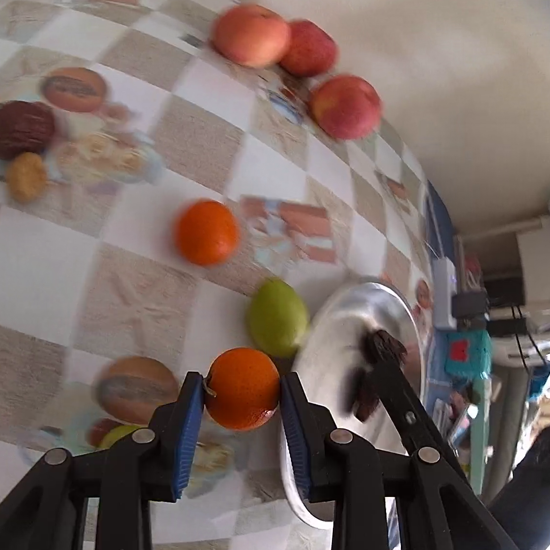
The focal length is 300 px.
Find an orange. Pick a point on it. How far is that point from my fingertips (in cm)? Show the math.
Where the fingertips would meet: at (237, 378), depth ≈ 13.1 cm
Orange: at (243, 388), depth ≈ 11.6 cm
Forward = object depth − fingertip depth = 11.6 − 13.1 = -1.5 cm
Right of the fingertips ≈ 0.3 cm
Down from the fingertips ≈ 0.0 cm
Total distance = √(forward² + right² + down²) = √((-1.5)² + 0.3² + 0.0²) = 1.5 cm
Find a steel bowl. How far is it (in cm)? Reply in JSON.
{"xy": [402, 310], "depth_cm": 27.3}
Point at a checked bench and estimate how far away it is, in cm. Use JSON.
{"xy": [6, 271], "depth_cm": 12.0}
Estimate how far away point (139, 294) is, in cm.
16.1
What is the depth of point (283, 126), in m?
0.232
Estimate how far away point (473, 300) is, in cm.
35.2
